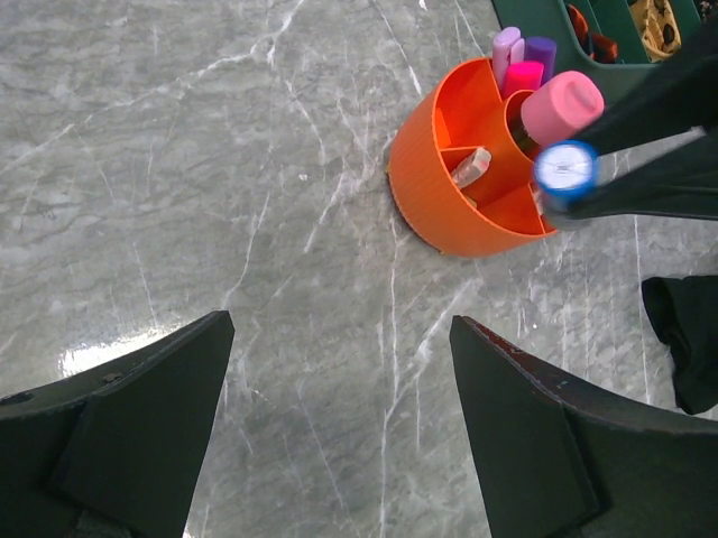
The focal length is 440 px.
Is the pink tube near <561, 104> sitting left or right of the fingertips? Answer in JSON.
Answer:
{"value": "right"}
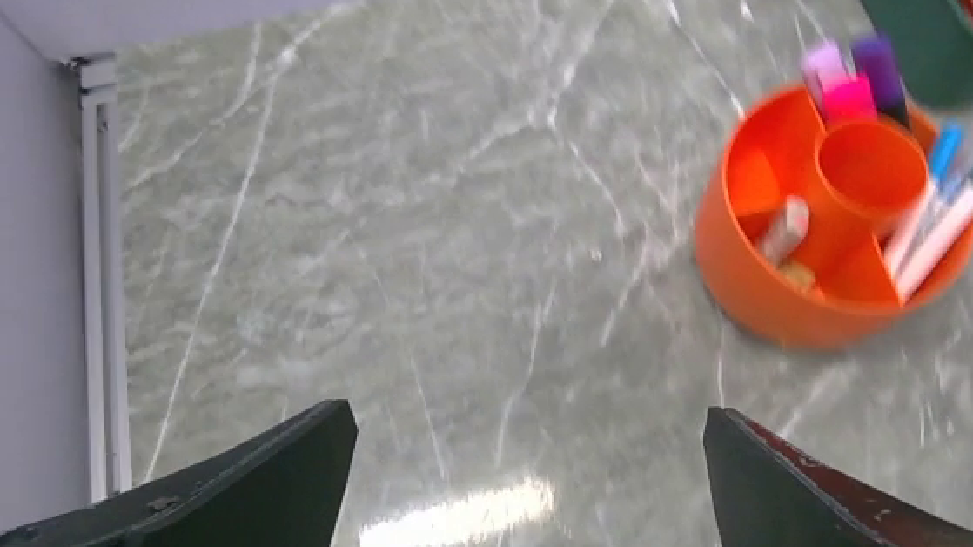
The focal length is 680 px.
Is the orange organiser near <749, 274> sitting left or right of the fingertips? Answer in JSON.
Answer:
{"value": "right"}
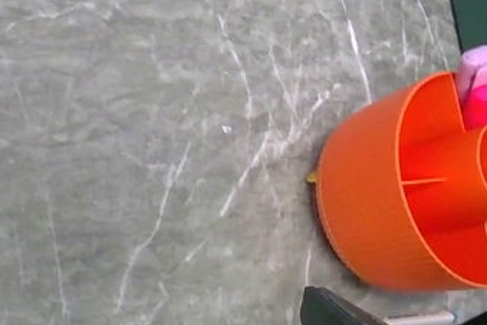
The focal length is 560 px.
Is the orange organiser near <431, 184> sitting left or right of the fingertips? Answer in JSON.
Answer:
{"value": "right"}
